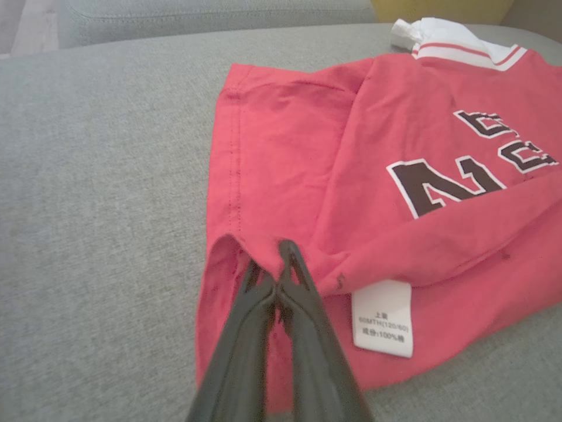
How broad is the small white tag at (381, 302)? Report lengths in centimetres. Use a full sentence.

The physical width of the small white tag at (381, 302) comes out to 2.6cm.

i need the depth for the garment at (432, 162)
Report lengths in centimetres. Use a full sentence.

From where the picture was taken, the garment at (432, 162) is about 18.3cm away.

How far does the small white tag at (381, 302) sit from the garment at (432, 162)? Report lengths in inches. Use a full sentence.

The straight-line distance between the garment at (432, 162) and the small white tag at (381, 302) is 4.3in.

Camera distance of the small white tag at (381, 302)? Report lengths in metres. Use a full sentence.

The camera sees the small white tag at (381, 302) at a depth of 0.124m.

